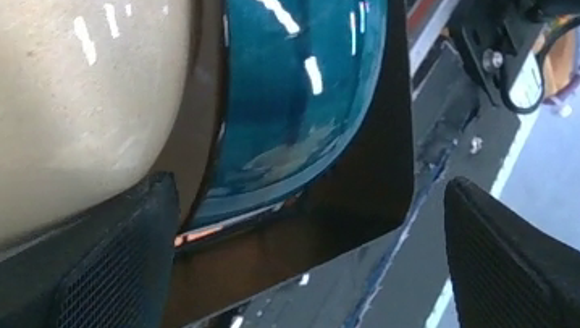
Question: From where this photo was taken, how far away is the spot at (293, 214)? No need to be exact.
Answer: Around 0.28 metres.

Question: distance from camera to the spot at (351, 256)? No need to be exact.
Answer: Around 0.35 metres.

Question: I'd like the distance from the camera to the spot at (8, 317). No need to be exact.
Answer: Around 0.07 metres.

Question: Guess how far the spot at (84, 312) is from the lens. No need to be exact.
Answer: Around 0.09 metres.

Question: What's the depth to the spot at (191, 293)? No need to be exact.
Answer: Around 0.22 metres.

